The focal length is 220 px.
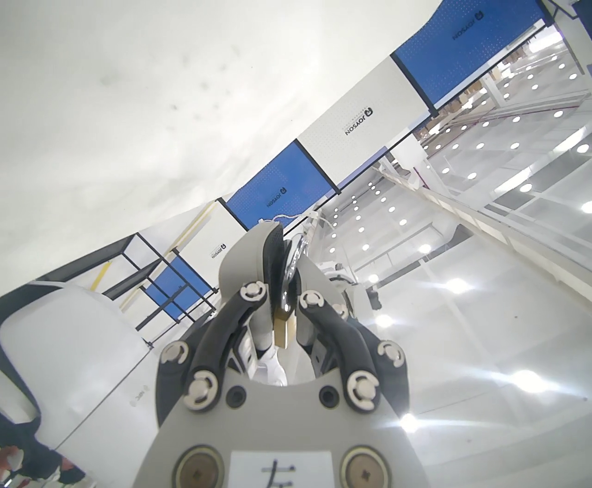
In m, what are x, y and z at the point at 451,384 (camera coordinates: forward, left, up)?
(5.571, -4.347, -3.744)

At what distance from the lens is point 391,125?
2634mm

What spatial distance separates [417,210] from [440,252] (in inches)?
92.04

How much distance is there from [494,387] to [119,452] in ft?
24.834

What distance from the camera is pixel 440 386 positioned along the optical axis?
5.722 metres

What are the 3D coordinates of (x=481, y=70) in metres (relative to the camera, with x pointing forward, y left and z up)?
(2.136, -2.075, 1.869)

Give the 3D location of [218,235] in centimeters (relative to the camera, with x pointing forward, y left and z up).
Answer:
(414.5, 130.4, 16.8)

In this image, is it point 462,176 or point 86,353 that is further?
point 462,176

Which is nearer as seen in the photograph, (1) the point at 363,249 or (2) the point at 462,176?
(2) the point at 462,176

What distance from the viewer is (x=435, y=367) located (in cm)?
604.8

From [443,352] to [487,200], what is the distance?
4840mm

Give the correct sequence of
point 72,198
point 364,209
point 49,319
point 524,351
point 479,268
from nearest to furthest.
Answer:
point 72,198
point 49,319
point 524,351
point 479,268
point 364,209

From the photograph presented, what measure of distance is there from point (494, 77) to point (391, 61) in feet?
29.685

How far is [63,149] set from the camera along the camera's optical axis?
112mm

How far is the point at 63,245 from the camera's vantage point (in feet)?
0.672

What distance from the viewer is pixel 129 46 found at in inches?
3.56

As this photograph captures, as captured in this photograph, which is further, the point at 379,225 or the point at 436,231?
the point at 379,225

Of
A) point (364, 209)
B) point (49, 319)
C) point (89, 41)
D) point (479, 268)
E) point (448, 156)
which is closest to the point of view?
point (89, 41)

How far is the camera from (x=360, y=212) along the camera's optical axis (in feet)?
38.959

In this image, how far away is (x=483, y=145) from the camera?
764.5 cm

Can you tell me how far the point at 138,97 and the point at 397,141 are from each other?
3.177 m

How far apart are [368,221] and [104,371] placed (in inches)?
458.67

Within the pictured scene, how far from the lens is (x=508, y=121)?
6.899 meters
